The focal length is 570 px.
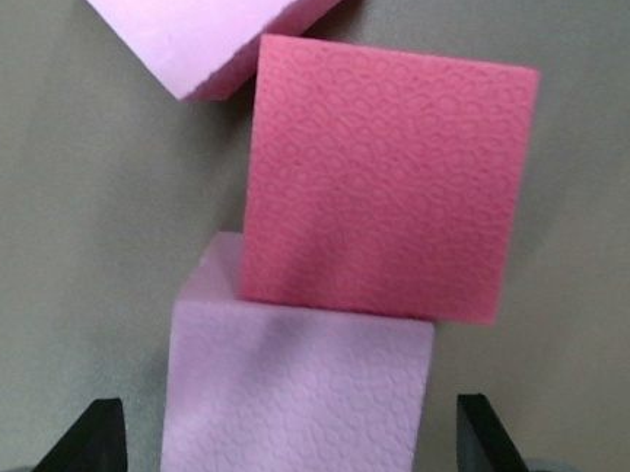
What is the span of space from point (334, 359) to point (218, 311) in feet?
0.094

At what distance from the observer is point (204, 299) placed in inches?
5.13

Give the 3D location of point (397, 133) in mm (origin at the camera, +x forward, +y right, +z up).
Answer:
(118, 17, 22)

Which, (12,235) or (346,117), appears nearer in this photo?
(346,117)

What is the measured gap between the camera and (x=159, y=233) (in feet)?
0.612

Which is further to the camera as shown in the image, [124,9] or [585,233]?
[585,233]

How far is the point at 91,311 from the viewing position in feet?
0.635

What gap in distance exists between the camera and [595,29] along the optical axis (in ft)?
0.554

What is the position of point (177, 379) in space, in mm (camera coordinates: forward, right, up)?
(132, -31, -33)

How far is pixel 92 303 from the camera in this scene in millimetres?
193

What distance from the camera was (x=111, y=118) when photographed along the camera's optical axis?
0.581ft

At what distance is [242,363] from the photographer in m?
0.131

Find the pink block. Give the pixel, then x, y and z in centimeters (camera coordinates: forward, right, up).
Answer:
(298,423), at (13.4, -0.4, -4.3)

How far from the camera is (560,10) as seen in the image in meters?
0.168

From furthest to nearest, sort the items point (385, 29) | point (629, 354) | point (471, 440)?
point (629, 354) > point (385, 29) > point (471, 440)

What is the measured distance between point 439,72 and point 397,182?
0.025 m

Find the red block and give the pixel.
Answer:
(378, 175)

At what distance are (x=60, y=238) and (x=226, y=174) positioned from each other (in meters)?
0.059

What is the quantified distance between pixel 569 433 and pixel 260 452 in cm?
12.7
